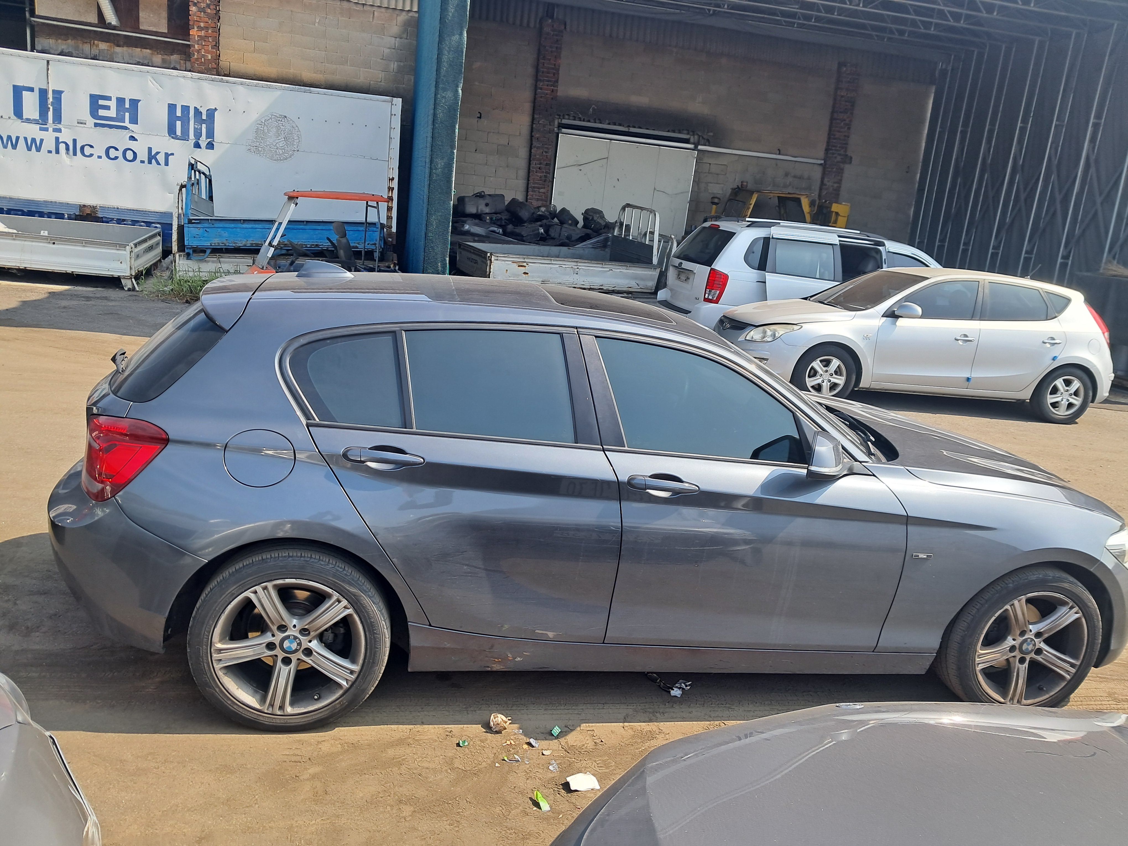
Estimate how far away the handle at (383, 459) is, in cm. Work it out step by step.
Edge pixels: (342, 453), (423, 464)
True span ≈ 25.4 cm
Span in the image = √((423 − 342)² + (464 − 453)²) = 82 px
Focal length ≈ 880 px
Depth = focal length × true span / span in the image = 880 × 25.4 / 82 = 272.6 cm
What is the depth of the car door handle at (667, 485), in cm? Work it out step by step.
Edge pixels: (627, 481), (698, 492)
True span ≈ 23.5 cm
Span in the image = √((698 − 627)² + (492 − 481)²) = 72 px
Depth = focal length × true span / span in the image = 880 × 23.5 / 72 = 287.2 cm
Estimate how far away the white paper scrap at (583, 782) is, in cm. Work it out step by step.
Edge pixels: (567, 783), (597, 779)
True span ≈ 9.4 cm
Span in the image = √((597 − 567)² + (783 − 779)²) = 30 px
Depth = focal length × true span / span in the image = 880 × 9.4 / 30 = 275.7 cm
